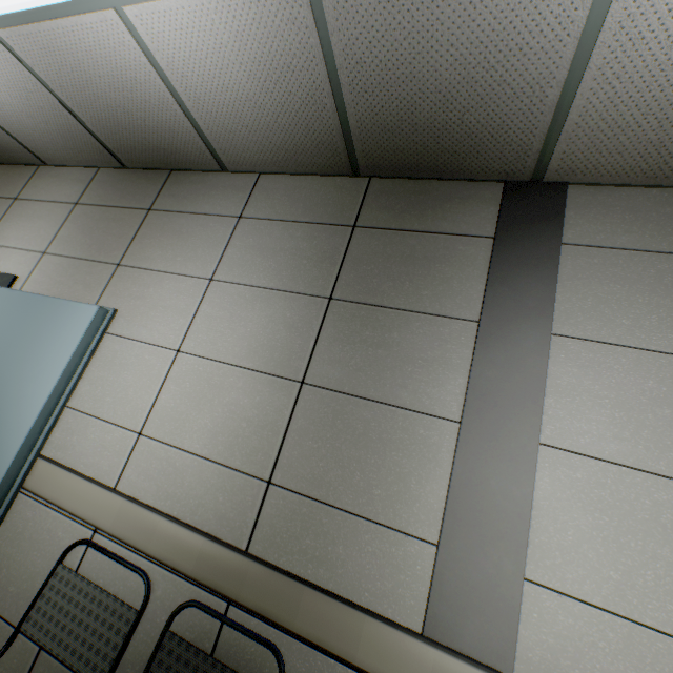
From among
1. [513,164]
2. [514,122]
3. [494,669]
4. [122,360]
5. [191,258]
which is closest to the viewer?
[494,669]

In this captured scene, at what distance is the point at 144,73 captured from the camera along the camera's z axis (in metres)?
1.87

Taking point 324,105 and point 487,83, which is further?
point 324,105

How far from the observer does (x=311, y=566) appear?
1.39 meters

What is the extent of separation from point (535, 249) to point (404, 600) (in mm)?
1634

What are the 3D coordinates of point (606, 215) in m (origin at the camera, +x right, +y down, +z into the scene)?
(1.32, -0.59, 1.65)

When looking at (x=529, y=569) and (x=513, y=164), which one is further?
(x=513, y=164)

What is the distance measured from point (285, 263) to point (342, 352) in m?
0.69

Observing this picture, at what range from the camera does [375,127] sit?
177 centimetres

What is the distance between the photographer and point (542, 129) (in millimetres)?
1530

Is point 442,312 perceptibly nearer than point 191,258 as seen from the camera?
Yes

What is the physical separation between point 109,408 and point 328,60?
214 cm

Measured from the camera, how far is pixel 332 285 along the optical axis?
74.1 inches

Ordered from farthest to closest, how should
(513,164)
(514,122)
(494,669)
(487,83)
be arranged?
(513,164)
(514,122)
(487,83)
(494,669)

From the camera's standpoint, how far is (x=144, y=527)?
157cm

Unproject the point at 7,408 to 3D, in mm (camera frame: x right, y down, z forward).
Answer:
(-1808, 396, 1852)

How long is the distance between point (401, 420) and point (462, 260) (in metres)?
0.88

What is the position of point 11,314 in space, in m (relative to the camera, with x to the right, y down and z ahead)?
(-2.14, -0.14, 2.21)

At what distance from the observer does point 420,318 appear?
168 centimetres

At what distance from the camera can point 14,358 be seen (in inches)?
79.4

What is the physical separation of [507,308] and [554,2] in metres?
1.09

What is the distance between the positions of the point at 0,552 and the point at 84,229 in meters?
2.16

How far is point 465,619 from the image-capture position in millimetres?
1190
